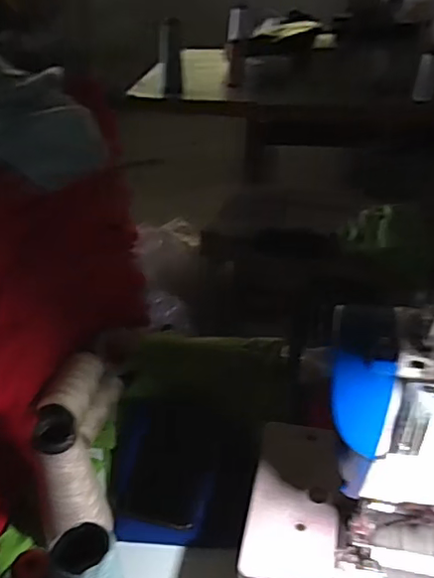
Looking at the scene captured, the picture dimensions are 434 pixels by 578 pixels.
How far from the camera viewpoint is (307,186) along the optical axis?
1.994m

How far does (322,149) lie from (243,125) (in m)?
0.328

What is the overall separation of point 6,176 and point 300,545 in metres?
0.464

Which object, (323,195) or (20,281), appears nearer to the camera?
(20,281)

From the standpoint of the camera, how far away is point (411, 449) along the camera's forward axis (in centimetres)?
36.1

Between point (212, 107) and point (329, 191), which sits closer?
point (329, 191)

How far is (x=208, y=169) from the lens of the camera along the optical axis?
2.241 m

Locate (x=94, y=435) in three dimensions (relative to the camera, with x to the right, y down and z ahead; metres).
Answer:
(-0.152, 0.182, 0.670)

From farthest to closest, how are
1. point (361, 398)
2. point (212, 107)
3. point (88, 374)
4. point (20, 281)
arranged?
1. point (212, 107)
2. point (88, 374)
3. point (20, 281)
4. point (361, 398)

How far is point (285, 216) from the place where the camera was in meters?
2.061

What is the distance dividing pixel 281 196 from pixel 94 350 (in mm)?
1501

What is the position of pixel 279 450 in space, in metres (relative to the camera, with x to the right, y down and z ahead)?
(0.060, 0.162, 0.555)

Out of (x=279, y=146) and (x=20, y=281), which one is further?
(x=279, y=146)

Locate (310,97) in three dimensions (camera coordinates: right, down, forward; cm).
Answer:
(25.1, -52.6, 182.8)

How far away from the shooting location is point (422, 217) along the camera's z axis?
176.8cm

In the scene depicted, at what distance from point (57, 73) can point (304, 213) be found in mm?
1286

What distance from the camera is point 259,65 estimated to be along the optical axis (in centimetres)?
178.3

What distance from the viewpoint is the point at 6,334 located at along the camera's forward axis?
1.821ft

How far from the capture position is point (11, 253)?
1.852ft

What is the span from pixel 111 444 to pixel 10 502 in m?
0.164

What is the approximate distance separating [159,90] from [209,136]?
0.439m

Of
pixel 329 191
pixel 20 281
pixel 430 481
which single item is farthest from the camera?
pixel 329 191

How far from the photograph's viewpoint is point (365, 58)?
1772 millimetres
